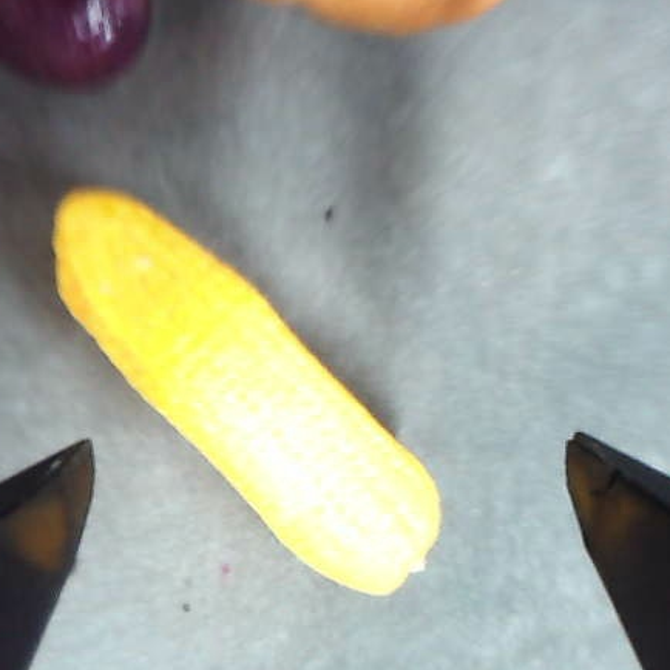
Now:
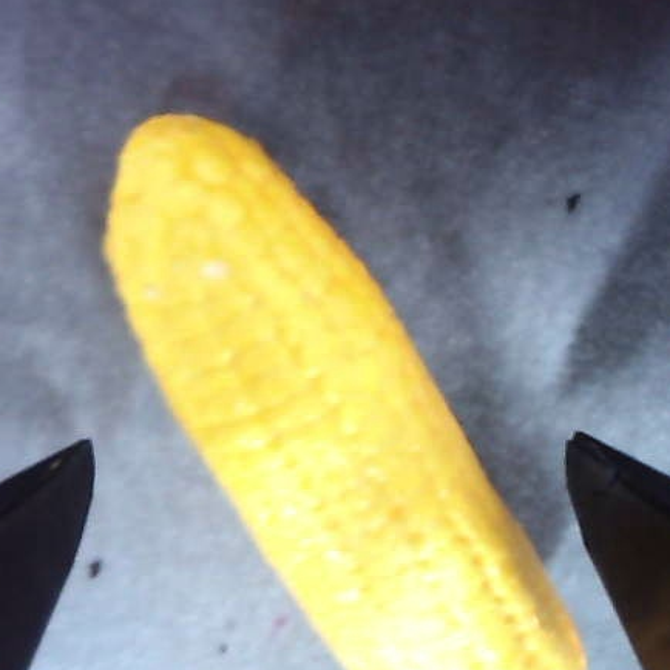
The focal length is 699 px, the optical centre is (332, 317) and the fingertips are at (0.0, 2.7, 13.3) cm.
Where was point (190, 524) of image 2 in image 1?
[140, 503]
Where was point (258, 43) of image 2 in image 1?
[117, 151]
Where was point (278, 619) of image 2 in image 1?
[223, 567]
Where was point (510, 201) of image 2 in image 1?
[292, 219]
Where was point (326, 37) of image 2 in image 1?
[158, 142]
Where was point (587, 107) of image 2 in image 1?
[318, 160]
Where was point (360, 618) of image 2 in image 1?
[284, 470]
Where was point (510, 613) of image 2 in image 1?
[376, 442]
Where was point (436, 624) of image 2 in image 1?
[333, 458]
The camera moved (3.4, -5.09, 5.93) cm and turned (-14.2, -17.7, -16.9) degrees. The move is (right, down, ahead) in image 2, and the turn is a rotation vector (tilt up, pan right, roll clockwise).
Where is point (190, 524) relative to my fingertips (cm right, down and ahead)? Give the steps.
Match in image 1: (140, 503)
Lens distortion: small
Corrected for the turn = (140, 503) rotated by (14.2, 17.7, 16.9) degrees = (343, 294)
Shift in y = 294 - 524 = -230 px
Pixels from centre = 294 - 317 = -23 px
Depth = (focal length * move down - pixels from centre * move ahead) / shift = (699 * (-5.09) - (-23) * 5.93) / (-230) = (-3557.91 - (-136.39)) / (-230) = -3421.52 / (-230) = 14.9 cm
Right of the camera = (x - centre x) * depth / focal length = (190 - 332) * 14.9 / 699 = -3.0 cm
Down from the camera = (y - centre y) * depth / focal length = (524 - 317) * 14.9 / 699 = 4.4 cm
Offset = (right, down, depth) - fingertips = (-3.0, 4.4, 14.9) - (0.0, 2.7, 13.3) = (-3.0, 1.7, 1.6) cm
If I closed now, would that point be between the fingertips? no
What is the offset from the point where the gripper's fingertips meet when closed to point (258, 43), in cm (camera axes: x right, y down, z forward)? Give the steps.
Match in image 1: (117, 151)
Lens distortion: small
Corrected for the turn = (117, 151) rotated by (14.2, 17.7, 16.9) degrees = (415, -65)
Shift in x = 415 - 258 = 157 px
Pixels from centre = 415 - 332 = 83 px
Depth = (focal length * move right - pixels from centre * move ahead) / shift = (699 * 3.4 - 83 * 5.93) / 157 = (2376.6 - 492.19) / 157 = 1884.41 / 157 = 12.0 cm
Right of the camera = (x - centre x) * depth / focal length = (258 - 332) * 12.0 / 699 = -1.3 cm
Down from the camera = (y - centre y) * depth / focal length = (43 - 317) * 12.0 / 699 = -4.7 cm
Offset = (right, down, depth) - fingertips = (-1.3, -4.7, 12.0) - (0.0, 2.7, 13.3) = (-1.3, -7.4, -1.3) cm
If I closed now, would that point be between the fingertips? no
